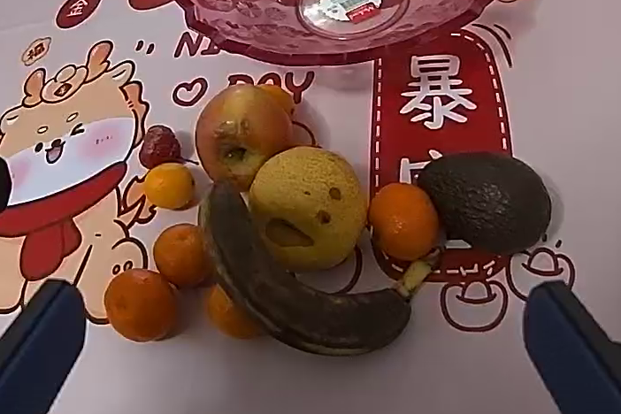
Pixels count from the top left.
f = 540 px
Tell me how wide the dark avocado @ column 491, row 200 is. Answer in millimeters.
59 millimeters
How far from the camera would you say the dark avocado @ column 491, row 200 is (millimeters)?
276 millimeters
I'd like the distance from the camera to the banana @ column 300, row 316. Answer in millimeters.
259 millimeters
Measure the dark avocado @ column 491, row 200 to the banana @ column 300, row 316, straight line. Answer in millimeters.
117 millimeters
